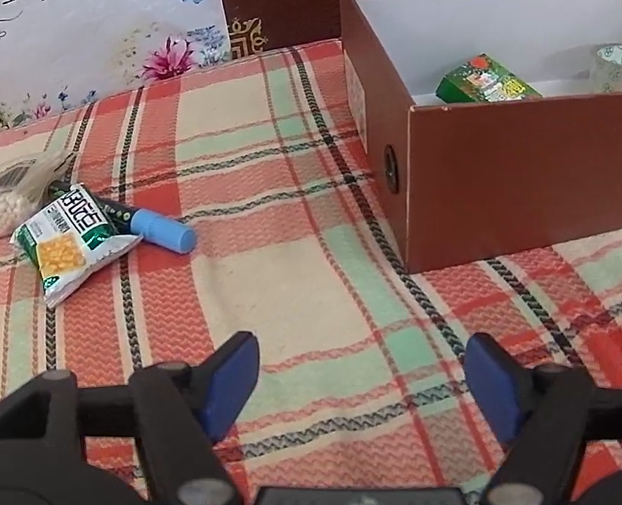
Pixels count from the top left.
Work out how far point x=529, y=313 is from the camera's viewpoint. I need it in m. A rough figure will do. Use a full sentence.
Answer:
The distance from the camera to point x=529, y=313 is 0.24m.
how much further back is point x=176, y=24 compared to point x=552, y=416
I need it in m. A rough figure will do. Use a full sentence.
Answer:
The depth of point x=176, y=24 exceeds that of point x=552, y=416 by 0.37m.
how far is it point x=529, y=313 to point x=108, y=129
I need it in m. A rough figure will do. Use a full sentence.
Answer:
The segment joining point x=529, y=313 and point x=108, y=129 has a length of 0.34m.
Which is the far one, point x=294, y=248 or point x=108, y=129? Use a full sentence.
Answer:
Seen from the camera, of point x=294, y=248 and point x=108, y=129 the further one is point x=108, y=129.
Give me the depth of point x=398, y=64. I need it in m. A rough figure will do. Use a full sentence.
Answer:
Relative to the camera, point x=398, y=64 sits at a depth of 0.36m.
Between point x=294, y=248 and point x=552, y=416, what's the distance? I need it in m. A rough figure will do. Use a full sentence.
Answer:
distance from point x=294, y=248 to point x=552, y=416 is roughly 0.22m
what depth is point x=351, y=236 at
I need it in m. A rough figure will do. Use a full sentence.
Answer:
The camera sees point x=351, y=236 at a depth of 0.29m.
